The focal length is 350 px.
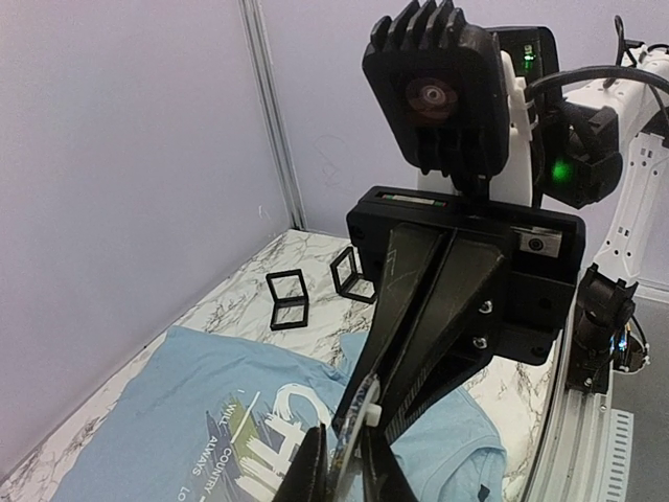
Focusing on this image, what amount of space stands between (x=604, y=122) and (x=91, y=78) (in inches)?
28.52

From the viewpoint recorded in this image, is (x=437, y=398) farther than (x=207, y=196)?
No

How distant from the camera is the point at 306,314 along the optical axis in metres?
0.65

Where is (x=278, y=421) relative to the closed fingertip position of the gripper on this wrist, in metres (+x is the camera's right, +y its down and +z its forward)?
(-0.090, 0.181, 0.370)

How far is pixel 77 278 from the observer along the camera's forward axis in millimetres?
526

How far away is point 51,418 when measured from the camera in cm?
47.9

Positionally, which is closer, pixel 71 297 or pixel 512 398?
pixel 512 398

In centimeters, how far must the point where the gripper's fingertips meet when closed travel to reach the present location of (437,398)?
5.0

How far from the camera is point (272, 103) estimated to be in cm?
82.8

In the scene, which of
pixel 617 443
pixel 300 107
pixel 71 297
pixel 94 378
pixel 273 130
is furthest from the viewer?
pixel 273 130

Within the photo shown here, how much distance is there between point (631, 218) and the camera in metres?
0.33

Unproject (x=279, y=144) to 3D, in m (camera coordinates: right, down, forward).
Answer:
(-0.162, -0.297, 0.888)

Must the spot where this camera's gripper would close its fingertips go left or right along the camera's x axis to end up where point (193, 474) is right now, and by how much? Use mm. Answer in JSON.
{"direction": "left", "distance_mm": 206}

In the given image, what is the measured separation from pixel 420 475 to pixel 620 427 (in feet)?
0.94

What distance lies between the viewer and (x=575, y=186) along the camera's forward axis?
0.623 ft

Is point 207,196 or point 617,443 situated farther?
point 207,196

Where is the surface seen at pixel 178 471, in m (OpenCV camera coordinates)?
(-0.232, 0.304, 0.404)

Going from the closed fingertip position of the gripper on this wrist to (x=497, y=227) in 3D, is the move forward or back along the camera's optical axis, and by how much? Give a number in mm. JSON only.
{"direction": "forward", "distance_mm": 29}

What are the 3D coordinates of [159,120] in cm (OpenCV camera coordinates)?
(-36.5, -27.5, 60.9)

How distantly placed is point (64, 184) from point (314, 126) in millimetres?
572

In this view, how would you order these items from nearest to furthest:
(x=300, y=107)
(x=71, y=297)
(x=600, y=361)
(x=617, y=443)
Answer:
(x=617, y=443) < (x=600, y=361) < (x=71, y=297) < (x=300, y=107)

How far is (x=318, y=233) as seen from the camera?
1.00 meters

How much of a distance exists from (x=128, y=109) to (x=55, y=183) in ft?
0.64

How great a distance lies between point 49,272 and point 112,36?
44.7 cm

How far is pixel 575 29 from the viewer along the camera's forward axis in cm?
40.0

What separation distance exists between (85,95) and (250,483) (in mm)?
676

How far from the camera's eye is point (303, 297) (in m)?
0.69
